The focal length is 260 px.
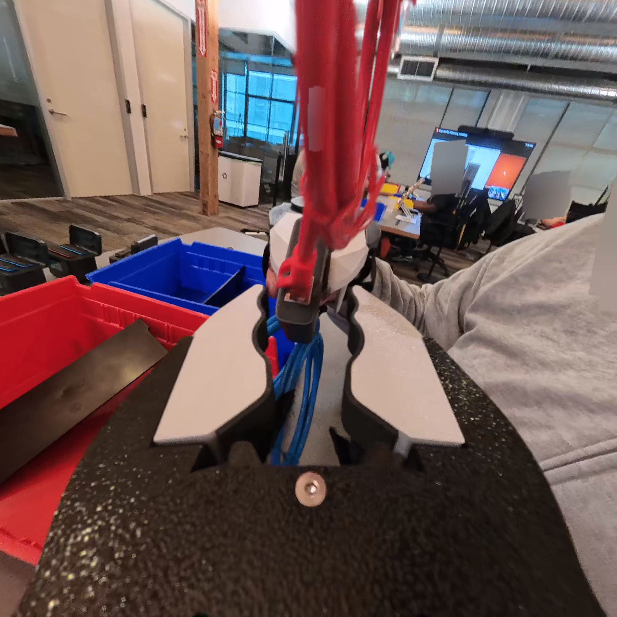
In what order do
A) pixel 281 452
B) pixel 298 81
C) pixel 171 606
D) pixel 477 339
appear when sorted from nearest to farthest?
pixel 171 606
pixel 298 81
pixel 281 452
pixel 477 339

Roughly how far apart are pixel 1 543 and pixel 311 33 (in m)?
0.237

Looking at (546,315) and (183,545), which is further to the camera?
(546,315)

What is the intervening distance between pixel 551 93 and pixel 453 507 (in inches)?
270.53

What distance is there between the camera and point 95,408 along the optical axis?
0.256 m

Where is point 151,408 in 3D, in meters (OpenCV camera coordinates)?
(-0.040, 0.026, 0.068)

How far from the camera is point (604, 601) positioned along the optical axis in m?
0.118

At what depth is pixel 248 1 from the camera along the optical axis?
12.025ft

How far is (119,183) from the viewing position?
3835 mm

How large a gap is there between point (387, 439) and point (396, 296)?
0.327 meters

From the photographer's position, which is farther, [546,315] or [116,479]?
[546,315]

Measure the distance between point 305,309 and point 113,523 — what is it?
99mm

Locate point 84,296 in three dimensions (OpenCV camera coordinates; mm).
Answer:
(-291, -15, 340)

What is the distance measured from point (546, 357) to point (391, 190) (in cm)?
404.3

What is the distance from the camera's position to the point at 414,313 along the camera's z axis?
397 millimetres

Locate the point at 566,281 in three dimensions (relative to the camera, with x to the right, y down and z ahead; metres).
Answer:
(0.231, -0.024, 0.234)

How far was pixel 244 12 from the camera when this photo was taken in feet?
12.245

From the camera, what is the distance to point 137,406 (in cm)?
6.9

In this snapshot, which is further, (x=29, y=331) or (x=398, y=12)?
(x=29, y=331)

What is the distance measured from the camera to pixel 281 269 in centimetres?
12.8

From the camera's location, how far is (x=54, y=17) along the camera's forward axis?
268.8 centimetres

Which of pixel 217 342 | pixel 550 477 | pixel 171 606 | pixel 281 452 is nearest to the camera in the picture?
pixel 171 606

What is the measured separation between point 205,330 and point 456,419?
0.083 m
